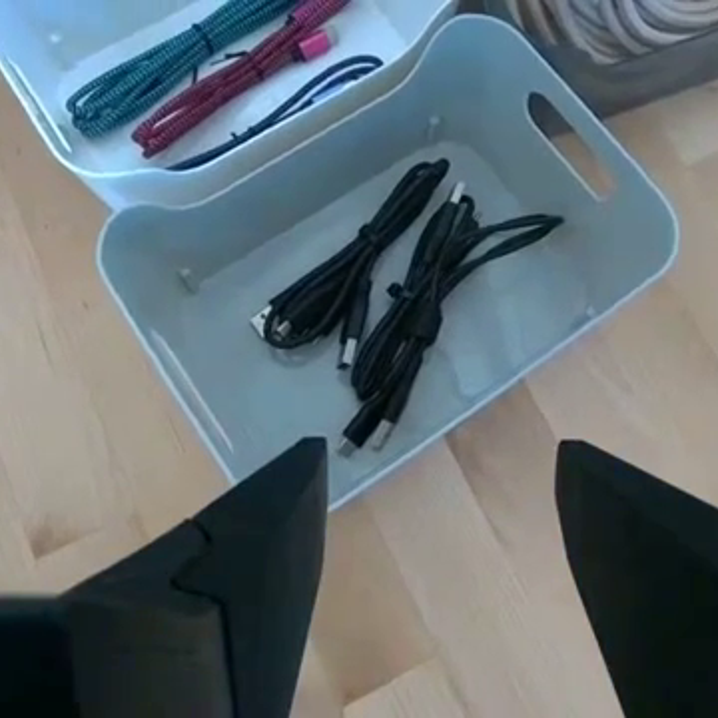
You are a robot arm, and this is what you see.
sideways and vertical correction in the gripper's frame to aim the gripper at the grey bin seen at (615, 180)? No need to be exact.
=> 8 centimeters to the right and 3 centimeters up.
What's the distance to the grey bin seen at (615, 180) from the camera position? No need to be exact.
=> 27 centimeters.
